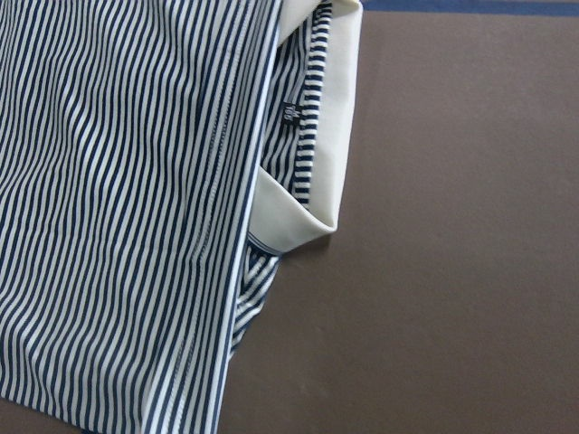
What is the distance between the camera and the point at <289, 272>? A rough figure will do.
Roughly 26 cm.
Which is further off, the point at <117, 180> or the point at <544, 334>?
The point at <117, 180>, it's more distant.
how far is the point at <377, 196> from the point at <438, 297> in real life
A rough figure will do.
About 7 cm.
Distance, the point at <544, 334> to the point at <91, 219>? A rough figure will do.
roughly 29 cm
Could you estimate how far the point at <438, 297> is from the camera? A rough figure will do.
It's 24 cm away.
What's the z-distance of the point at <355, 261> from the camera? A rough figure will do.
26 cm.
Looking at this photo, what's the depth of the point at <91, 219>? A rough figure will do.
Looks like 29 cm.
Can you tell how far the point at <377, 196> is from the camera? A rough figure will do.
The camera is 26 cm from the point at <377, 196>.
